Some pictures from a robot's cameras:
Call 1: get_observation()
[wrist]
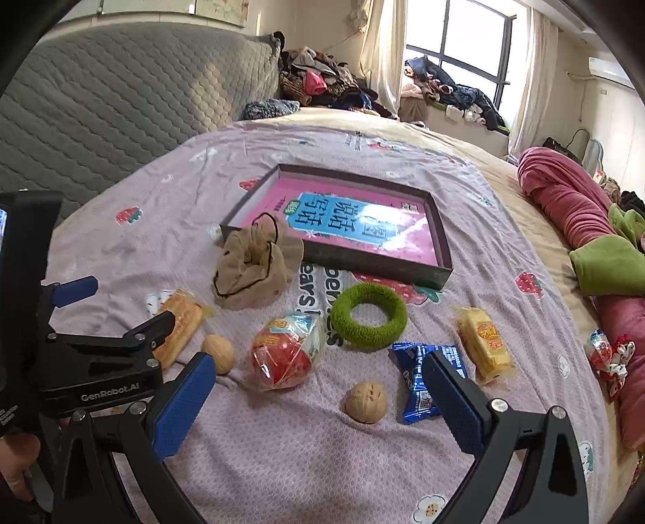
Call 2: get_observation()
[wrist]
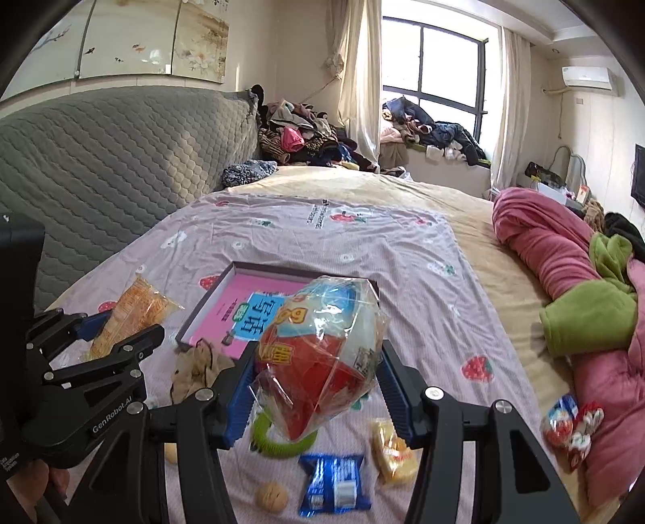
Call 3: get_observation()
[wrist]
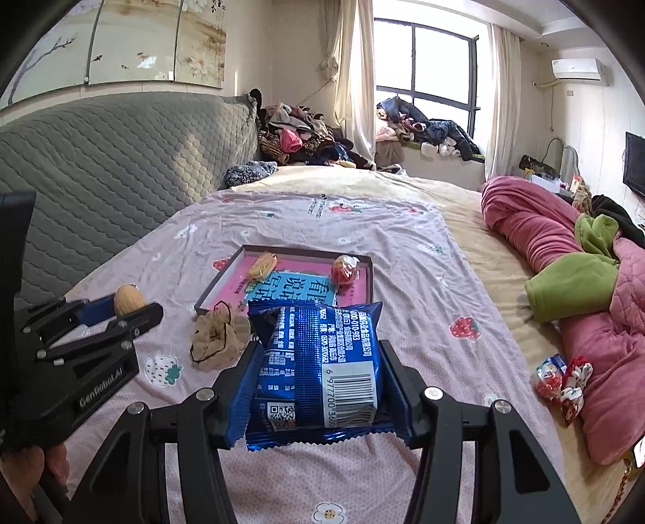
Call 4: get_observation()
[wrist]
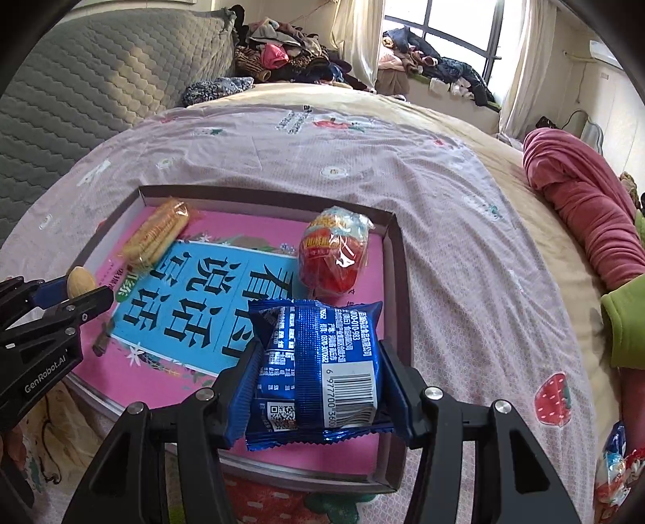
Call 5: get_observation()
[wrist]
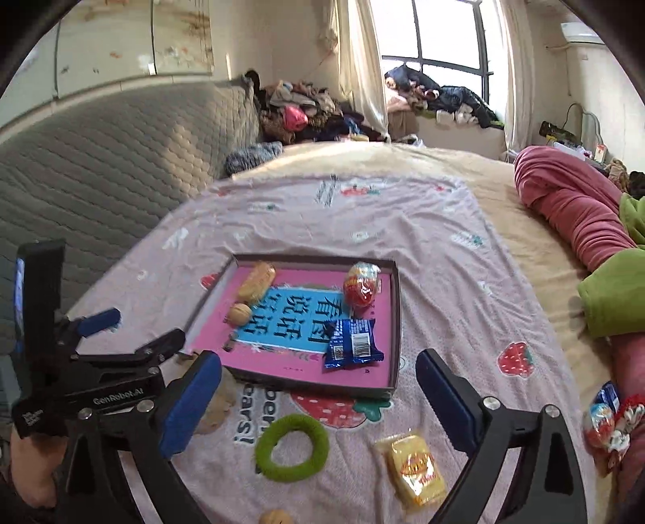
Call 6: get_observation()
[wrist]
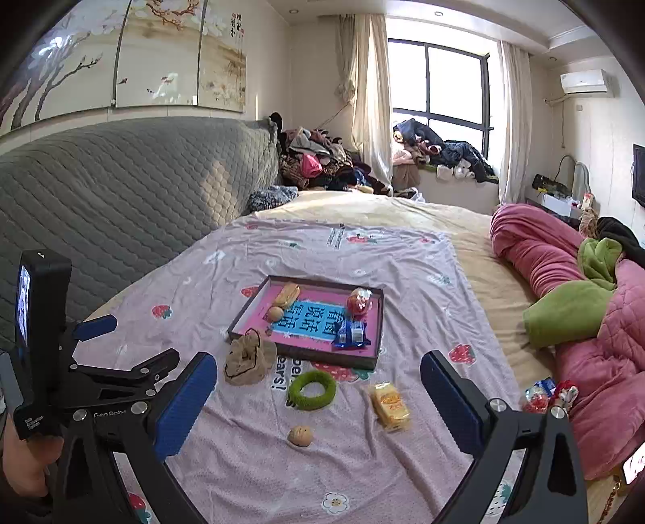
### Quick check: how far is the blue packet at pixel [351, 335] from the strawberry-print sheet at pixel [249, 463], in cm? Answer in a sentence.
They're about 30.2 cm apart.

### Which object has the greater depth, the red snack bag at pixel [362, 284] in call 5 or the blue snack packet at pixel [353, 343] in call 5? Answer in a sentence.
The farther one is the red snack bag.

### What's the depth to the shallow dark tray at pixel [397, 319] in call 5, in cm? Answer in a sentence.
The depth is 31.9 cm.

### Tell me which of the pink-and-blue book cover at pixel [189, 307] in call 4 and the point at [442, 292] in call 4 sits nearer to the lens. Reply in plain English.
The pink-and-blue book cover at pixel [189, 307] in call 4, I think.

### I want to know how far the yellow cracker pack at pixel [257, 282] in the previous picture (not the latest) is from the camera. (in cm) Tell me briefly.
39.6 cm or so.

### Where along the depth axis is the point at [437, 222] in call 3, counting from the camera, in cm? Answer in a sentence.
It's about 77.0 cm away.

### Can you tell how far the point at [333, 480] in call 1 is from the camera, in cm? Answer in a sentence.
It's about 13.2 cm away.

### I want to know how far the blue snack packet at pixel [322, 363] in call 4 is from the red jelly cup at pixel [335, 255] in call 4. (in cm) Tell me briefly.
Just about 8.2 cm.

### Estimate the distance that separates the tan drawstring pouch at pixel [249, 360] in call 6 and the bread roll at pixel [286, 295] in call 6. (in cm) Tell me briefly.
roughly 21.0 cm

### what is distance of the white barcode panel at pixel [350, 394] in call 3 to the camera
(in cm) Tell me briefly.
About 8.9 cm.

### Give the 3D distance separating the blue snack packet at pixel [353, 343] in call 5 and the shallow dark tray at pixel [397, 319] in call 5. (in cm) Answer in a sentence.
They're about 7.4 cm apart.

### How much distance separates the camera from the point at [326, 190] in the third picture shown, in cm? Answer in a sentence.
The depth is 109.6 cm.

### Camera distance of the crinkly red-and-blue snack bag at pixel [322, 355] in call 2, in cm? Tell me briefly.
Somewhere near 8.5 cm.

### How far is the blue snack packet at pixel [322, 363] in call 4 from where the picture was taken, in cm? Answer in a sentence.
The camera is 9.7 cm from the blue snack packet at pixel [322, 363] in call 4.

